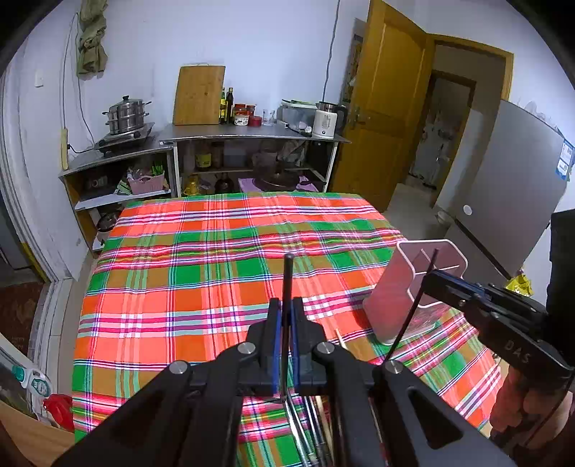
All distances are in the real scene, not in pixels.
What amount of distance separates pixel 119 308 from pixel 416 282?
461 mm

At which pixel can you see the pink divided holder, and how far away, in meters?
(392, 302), 0.288 meters

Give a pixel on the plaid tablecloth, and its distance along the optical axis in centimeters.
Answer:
(201,287), 33.8 centimeters

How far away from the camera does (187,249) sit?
15.60 inches

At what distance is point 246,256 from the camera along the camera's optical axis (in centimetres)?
40.4

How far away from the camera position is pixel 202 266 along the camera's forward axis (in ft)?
1.21

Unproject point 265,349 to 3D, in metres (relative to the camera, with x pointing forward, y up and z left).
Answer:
(0.079, -0.040, 0.007)

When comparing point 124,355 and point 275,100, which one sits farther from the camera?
point 275,100

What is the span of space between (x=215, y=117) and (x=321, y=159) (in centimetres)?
83.4

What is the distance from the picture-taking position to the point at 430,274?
0.14 metres

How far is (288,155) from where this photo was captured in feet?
5.01

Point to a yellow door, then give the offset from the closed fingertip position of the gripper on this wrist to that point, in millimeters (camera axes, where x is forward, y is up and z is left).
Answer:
[388,119], offset (1267, 1050, -830)

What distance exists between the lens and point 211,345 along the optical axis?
27.2 centimetres

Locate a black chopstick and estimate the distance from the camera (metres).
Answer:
(288, 273), 0.114 metres

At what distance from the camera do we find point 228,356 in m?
0.07

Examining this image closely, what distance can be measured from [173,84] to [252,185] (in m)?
0.95

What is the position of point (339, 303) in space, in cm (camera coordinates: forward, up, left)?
(36.1, -9.6, -9.4)

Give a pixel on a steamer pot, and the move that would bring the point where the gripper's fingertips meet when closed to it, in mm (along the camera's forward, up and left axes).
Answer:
(126, 115), offset (689, 759, 866)

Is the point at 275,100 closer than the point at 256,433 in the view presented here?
No

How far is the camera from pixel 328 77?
135.9 centimetres

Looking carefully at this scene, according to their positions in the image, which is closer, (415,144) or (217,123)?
(217,123)

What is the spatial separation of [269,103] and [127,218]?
1380 millimetres

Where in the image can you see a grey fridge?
[510, 187]
